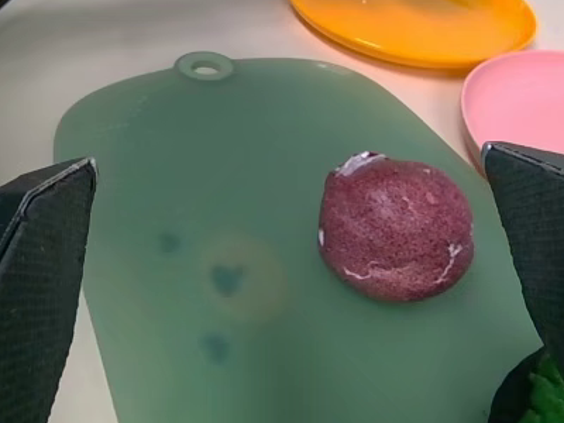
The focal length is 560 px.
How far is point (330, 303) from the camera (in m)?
0.233
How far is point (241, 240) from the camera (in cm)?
25.4
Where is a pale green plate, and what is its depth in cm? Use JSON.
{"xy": [253, 368], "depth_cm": 20.7}
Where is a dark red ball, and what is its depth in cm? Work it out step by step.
Pixel: (394, 234)
Opposite edges: (321, 217), (472, 242)
Size in the image = sqrt((472 - 321)^2 + (242 - 217)^2) = 153 px
Actual size: about 6.1 cm
Distance from the camera = focal length * actual size / size in the image = 560 * 6.1 / 153 = 22.3 cm
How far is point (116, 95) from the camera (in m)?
0.329
